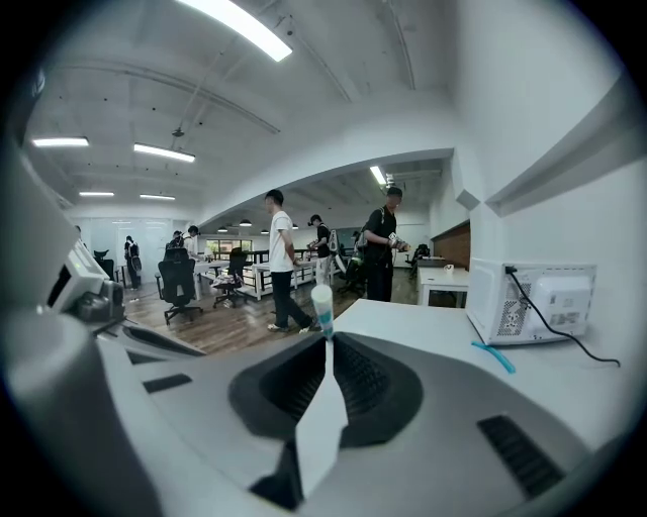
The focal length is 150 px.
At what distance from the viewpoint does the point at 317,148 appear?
204.2cm

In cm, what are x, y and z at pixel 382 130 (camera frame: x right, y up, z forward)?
(70.4, 160.6, 153.6)

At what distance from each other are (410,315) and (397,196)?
1.418m

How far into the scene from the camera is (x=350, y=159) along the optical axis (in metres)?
1.786

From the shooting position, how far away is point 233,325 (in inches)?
71.13

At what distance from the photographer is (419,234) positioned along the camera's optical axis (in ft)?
16.635

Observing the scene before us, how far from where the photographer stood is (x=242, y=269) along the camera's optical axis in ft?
8.993

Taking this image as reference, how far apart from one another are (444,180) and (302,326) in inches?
152.54

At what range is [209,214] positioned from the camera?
169.55 inches

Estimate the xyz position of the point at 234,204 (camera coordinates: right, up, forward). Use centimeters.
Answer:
(-231.1, 132.5, 334.6)

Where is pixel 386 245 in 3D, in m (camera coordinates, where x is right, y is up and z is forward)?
(0.635, 0.124, 1.553)

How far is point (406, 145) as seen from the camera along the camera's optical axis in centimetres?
141.0

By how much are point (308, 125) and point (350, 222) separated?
3.920 meters

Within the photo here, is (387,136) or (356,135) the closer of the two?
(387,136)

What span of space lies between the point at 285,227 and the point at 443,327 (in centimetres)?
150.3

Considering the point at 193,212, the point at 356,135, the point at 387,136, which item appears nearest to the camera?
the point at 387,136

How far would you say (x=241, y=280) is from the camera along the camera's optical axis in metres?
2.650

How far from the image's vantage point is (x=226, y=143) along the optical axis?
108.78 inches

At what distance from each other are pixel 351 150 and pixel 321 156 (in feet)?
1.538

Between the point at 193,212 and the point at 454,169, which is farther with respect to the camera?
the point at 193,212

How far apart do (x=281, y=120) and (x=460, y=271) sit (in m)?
3.854

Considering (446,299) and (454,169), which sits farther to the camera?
(446,299)

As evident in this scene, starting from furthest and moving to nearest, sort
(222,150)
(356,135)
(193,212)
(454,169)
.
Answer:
1. (193,212)
2. (222,150)
3. (356,135)
4. (454,169)
